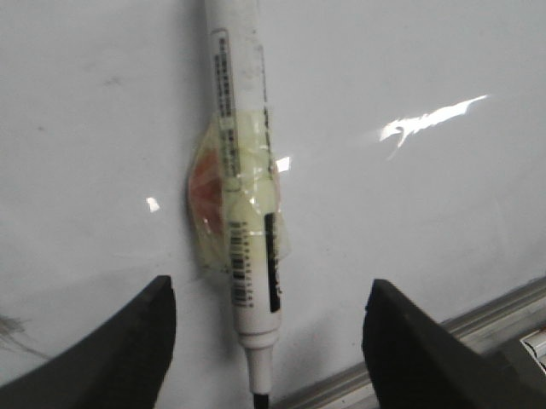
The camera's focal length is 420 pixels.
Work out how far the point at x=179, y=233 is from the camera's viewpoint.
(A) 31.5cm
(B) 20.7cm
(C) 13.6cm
(C)

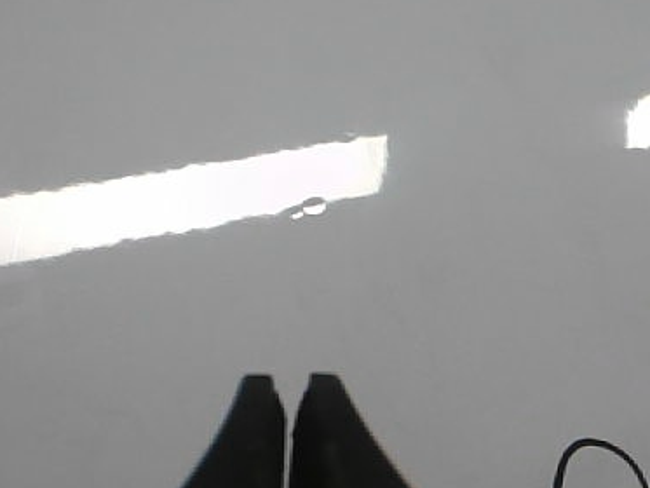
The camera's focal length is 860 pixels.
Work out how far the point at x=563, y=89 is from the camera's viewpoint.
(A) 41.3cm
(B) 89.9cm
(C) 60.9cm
(A)

